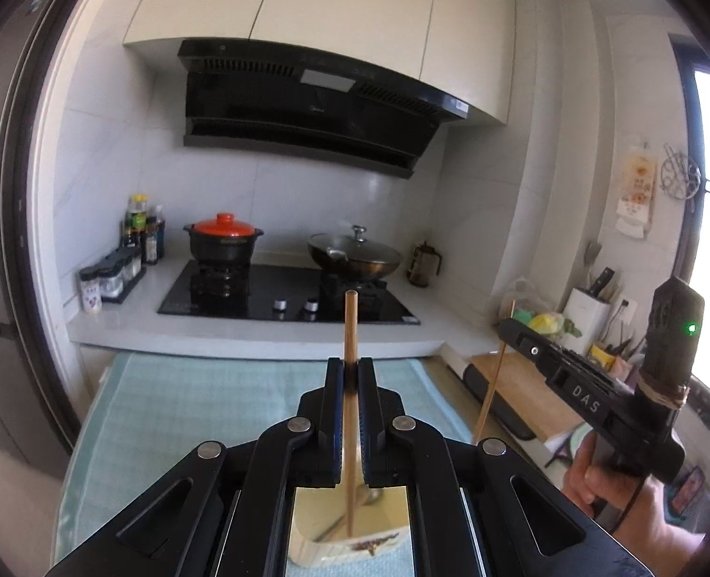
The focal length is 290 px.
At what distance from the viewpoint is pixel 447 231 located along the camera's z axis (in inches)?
46.25

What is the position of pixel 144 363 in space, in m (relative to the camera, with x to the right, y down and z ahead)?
(-0.469, 0.168, 0.512)

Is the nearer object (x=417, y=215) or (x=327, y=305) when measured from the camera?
(x=327, y=305)

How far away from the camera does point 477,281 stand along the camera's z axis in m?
1.001

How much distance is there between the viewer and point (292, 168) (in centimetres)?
104.5

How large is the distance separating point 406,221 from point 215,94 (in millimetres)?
940

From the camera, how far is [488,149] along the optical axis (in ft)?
3.067

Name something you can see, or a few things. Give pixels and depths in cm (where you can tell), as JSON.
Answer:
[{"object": "wooden chopstick", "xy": [350, 329]}, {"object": "black hob", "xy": [264, 296], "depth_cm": 83.7}, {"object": "teal mat", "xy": [185, 413], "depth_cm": 44.0}, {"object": "red-lidded pot", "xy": [223, 241], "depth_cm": 74.2}, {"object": "lidded wok", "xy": [353, 255], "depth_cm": 84.0}, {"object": "metal spoon", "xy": [370, 494], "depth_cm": 36.7}]

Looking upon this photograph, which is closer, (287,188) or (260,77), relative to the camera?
(260,77)

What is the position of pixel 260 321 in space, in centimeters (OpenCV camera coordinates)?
(-23.9, 8.3, 70.7)

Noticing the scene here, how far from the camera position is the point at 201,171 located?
36.54 inches

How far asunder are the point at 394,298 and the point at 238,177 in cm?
74.4

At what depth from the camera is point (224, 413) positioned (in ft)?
1.554

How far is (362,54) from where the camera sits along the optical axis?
2.014ft

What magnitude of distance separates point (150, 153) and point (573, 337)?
1660mm

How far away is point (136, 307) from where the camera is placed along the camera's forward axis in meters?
0.605

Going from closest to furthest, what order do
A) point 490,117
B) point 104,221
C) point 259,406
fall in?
1. point 259,406
2. point 104,221
3. point 490,117

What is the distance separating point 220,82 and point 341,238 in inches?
26.08
